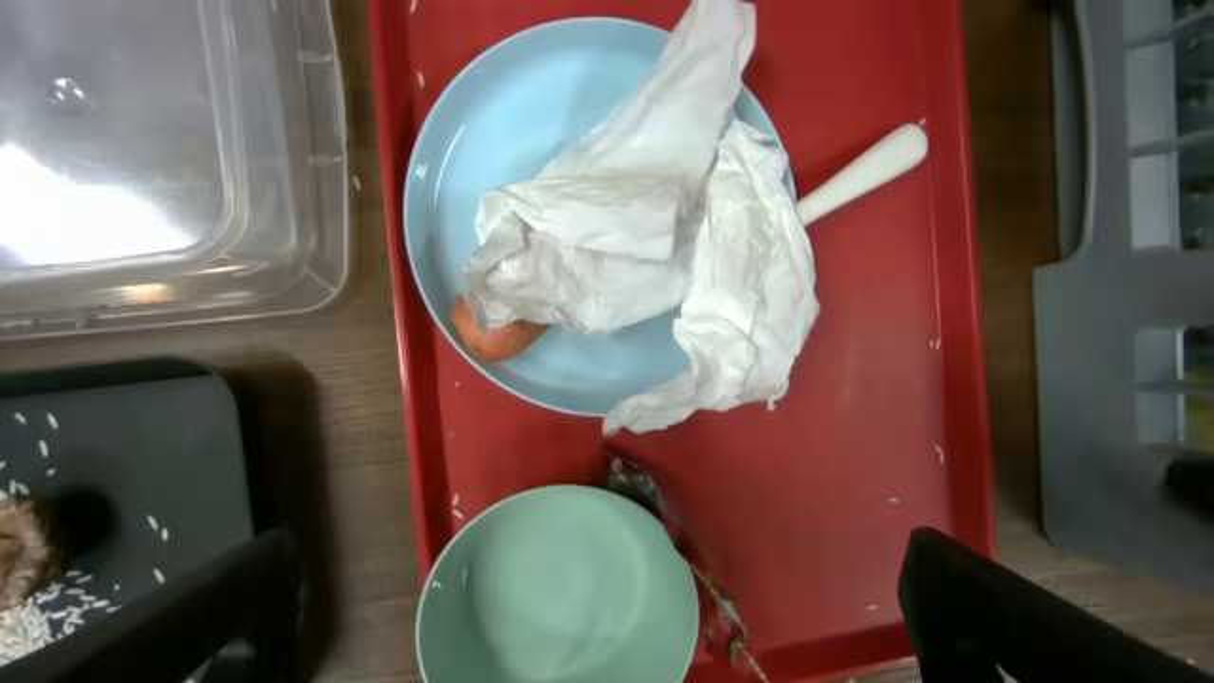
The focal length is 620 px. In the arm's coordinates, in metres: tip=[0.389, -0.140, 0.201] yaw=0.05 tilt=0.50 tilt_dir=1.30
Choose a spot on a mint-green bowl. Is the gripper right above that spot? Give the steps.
Mint-green bowl: pixel (558, 596)
Going straight down, the gripper lands at: (533, 419)
Error right in the image ≈ 0.014 m
Error up in the image ≈ -0.087 m
Image right, in the arm's axes = (cos(yaw), sin(yaw)) = (cos(0.05), sin(0.05)) = (0.999, 0.050)
Image up, in the arm's axes = (-sin(yaw), cos(yaw)) = (-0.050, 0.999)
Move = error right · image right + error up · image up = 0.014 · (0.999, 0.050) + (-0.087) · (-0.050, 0.999) = (0.018, -0.086) m
Goal = tip + move = (0.389, -0.140) + (0.018, -0.086) = (0.407, -0.226) m
Length of the move = √(0.018² + (-0.086)²) = 0.088 m
Lined up (within 0.02 m)? 0.088 ≥ 0.02, so no
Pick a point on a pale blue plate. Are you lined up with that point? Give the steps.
Pale blue plate: pixel (528, 97)
Going straight down, the gripper lands at: (533, 419)
Error right in the image ≈ -0.004 m
Error up in the image ≈ 0.152 m
Image right, in the arm's axes = (cos(yaw), sin(yaw)) = (cos(0.05), sin(0.05)) = (0.999, 0.050)
Image up, in the arm's axes = (-sin(yaw), cos(yaw)) = (-0.050, 0.999)
Move = error right · image right + error up · image up = -0.004 · (0.999, 0.050) + 0.152 · (-0.050, 0.999) = (-0.012, 0.152) m
Goal = tip + move = (0.389, -0.140) + (-0.012, 0.152) = (0.377, 0.012) m
Length of the move = √((-0.012)² + 0.152²) = 0.152 m
Lined up (within 0.02 m)? 0.152 ≥ 0.02, so no
